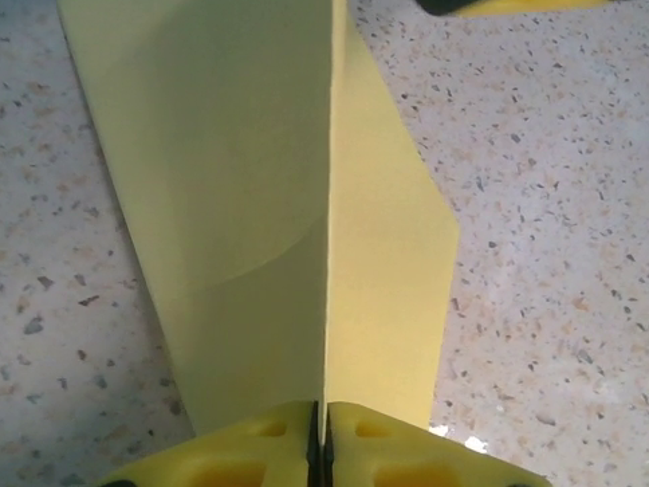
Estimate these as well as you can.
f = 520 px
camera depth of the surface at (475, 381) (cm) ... 14.3
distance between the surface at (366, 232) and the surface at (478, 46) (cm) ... 10.0
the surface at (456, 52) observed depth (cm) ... 19.3
